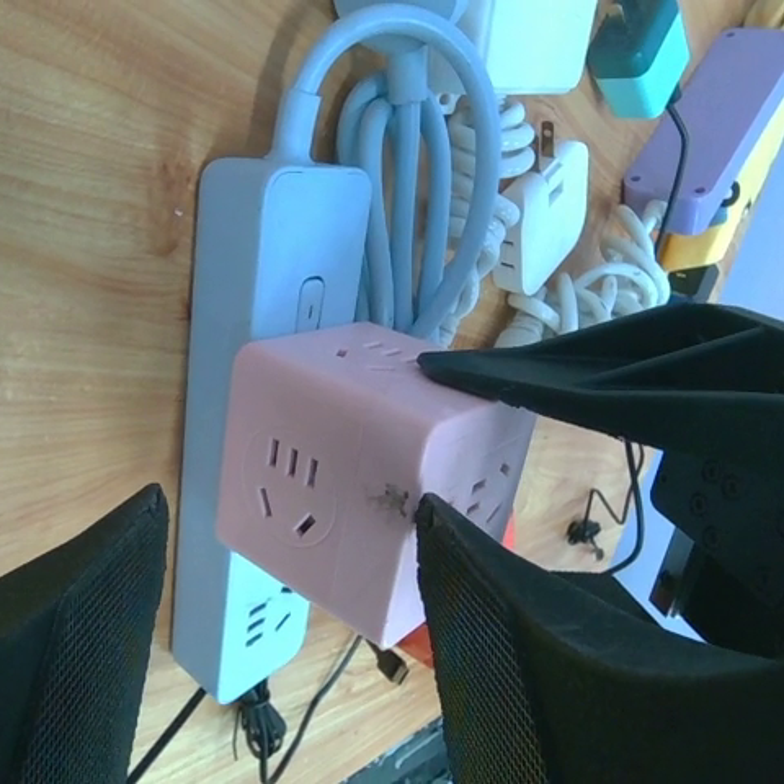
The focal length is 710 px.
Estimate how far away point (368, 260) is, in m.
0.217
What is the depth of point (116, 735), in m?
0.101
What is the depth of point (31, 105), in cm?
14.6
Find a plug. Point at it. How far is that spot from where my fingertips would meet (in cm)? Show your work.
Where the fingertips would meet: pixel (286, 487), depth ≈ 14.9 cm
Plug: pixel (549, 195), depth ≈ 31.6 cm
Forward = object depth − fingertip depth = 31.6 − 14.9 = 16.7 cm
Right of the fingertips ≈ 11.8 cm
Down from the fingertips ≈ -11.1 cm
Straight-line distance = √(forward² + right² + down²) = √(16.7² + 11.8² + (-11.1)²) = 23.3 cm
